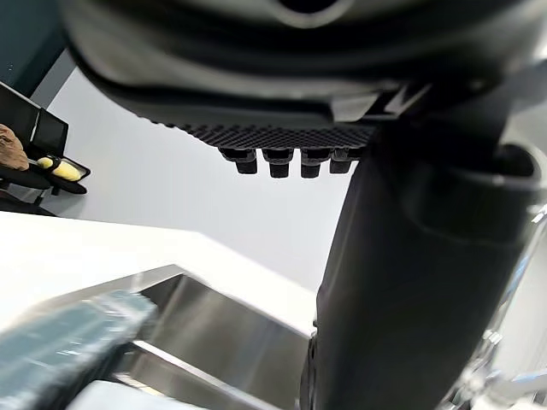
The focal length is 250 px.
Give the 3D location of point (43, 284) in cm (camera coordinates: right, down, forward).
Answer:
(-16.4, 4.6, 16.9)

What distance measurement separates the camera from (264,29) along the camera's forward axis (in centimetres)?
3.8

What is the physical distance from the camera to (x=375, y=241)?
0.061 metres

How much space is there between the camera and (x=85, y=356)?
98mm

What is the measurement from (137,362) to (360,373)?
141 millimetres

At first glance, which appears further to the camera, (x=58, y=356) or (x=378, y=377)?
(x=58, y=356)

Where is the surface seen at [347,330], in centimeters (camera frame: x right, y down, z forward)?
(1.8, 3.3, 7.3)

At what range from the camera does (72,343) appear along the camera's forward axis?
0.102 m

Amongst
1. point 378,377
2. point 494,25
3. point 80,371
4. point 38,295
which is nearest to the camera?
point 494,25

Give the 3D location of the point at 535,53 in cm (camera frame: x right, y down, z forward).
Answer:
(3.9, -2.6, 3.9)

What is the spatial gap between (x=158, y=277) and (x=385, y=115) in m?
0.302

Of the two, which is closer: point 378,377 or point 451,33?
point 451,33

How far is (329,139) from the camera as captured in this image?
0.067 metres

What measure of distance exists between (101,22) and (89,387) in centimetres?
12.0

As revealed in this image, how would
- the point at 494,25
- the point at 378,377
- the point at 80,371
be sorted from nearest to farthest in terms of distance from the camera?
1. the point at 494,25
2. the point at 378,377
3. the point at 80,371

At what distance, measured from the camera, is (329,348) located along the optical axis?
8.3cm

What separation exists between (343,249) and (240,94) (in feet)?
0.155

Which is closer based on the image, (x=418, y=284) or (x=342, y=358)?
(x=418, y=284)

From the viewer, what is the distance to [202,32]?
40 millimetres

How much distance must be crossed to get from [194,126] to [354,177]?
0.044 meters

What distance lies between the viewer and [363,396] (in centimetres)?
7.9

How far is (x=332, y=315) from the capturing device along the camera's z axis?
7.8cm

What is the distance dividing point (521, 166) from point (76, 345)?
151 millimetres
